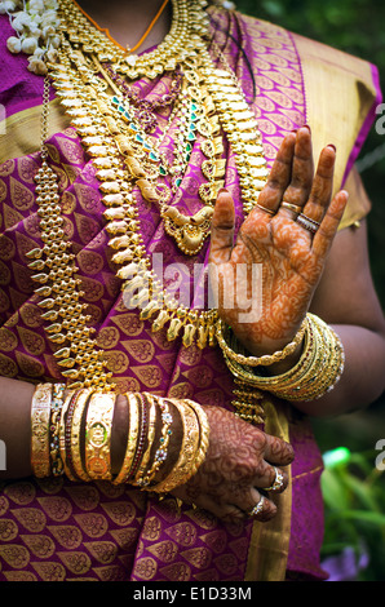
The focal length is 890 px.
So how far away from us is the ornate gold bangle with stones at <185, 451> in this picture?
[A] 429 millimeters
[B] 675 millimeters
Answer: B
